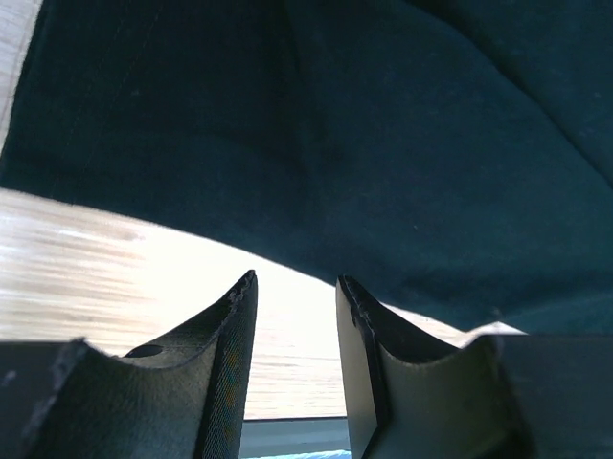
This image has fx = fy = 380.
1. how far do the fingers have to go forward to get to the black cloth at column 416, row 147
(Unit: millimeters) Number only.
42
2. How far must the arm move sideways so the gripper is aligned with the black cloth at column 416, row 147? (Unit: millimeters) Number only. Use signs: + is right.
+48
